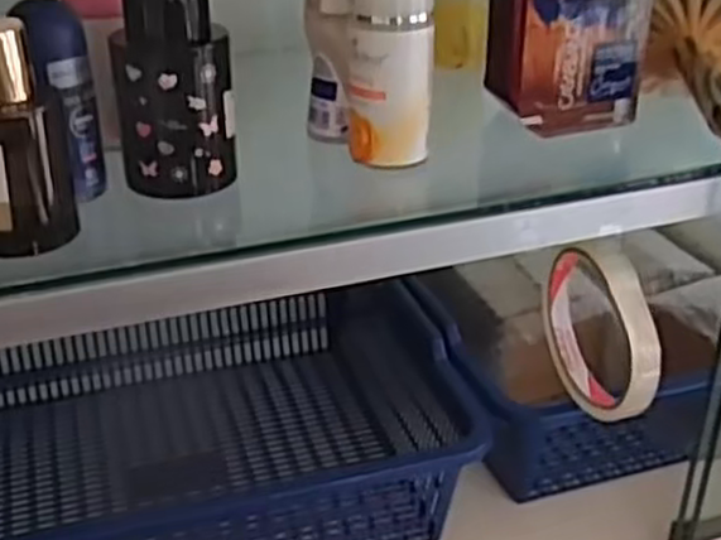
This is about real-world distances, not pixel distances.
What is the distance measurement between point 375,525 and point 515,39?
302 millimetres

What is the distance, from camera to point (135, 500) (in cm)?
61.9

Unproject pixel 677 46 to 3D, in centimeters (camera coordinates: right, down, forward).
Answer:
(18.4, -13.1, 55.8)

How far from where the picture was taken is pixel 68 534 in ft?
1.938

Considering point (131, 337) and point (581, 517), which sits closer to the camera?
point (581, 517)

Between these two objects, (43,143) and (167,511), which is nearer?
(43,143)

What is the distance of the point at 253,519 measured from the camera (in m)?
0.601

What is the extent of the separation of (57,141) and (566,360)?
0.285 meters

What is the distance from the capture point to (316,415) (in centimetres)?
69.1

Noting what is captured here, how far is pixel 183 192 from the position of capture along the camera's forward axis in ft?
1.421

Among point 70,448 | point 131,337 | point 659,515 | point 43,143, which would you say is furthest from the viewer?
point 131,337

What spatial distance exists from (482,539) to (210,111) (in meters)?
0.322

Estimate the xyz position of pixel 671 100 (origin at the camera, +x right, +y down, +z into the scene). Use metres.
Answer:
(0.180, -0.099, 0.558)

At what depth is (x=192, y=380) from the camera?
72.7cm

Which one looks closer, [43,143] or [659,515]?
[43,143]

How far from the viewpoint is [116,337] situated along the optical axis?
0.787 meters

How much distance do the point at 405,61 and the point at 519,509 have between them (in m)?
0.306

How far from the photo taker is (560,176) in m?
0.538

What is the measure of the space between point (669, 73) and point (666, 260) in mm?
174

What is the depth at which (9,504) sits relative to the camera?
0.608 m

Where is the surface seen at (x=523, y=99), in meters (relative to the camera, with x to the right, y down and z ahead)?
(0.085, -0.090, 0.503)

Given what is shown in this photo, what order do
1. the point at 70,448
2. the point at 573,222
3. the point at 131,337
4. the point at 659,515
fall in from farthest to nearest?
the point at 131,337 > the point at 70,448 > the point at 659,515 > the point at 573,222

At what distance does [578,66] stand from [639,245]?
0.275 meters
